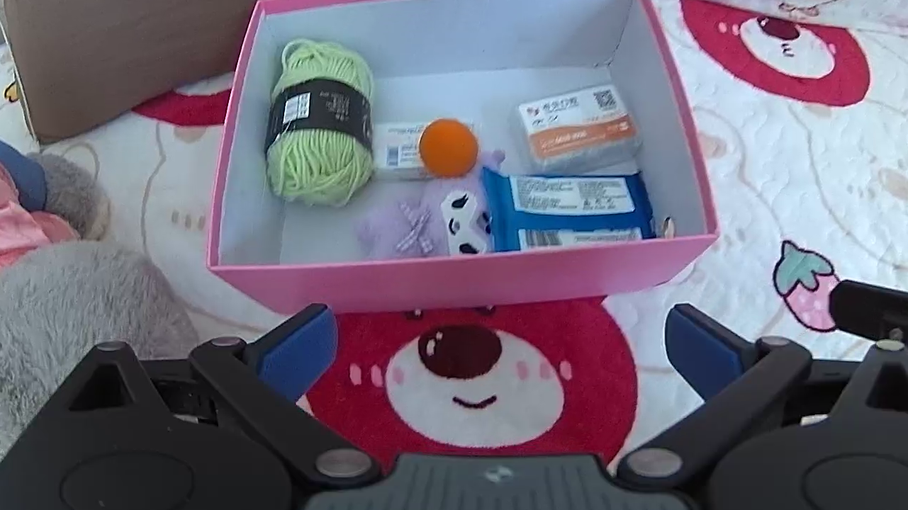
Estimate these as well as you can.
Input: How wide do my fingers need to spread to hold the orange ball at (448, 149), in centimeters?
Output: 4.2 cm
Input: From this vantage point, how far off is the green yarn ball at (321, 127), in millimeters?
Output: 336 mm
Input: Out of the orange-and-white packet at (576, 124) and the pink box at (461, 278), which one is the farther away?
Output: the orange-and-white packet
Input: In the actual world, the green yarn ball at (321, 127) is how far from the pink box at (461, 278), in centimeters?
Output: 13.9 cm
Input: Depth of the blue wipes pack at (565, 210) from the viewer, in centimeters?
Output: 36.1 cm
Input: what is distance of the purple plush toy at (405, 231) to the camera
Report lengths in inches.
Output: 13.3 in
